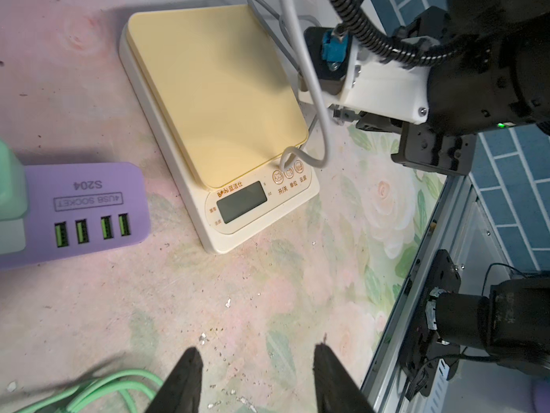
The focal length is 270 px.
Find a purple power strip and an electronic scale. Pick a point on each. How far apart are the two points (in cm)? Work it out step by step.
Purple power strip: pixel (73, 193), depth ≈ 14.9 cm
Electronic scale: pixel (200, 60), depth ≈ 20.0 cm
Difference across the image ≈ 11.1 cm
Depth difference = 20.0 - 14.9 = 5.1 cm
Straight-line distance = √(difference across the image² + depth difference²) = √(11.1² + 5.1²) = 12.2 cm
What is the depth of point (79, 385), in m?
0.160
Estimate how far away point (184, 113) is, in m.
0.187
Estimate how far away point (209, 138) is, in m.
0.195
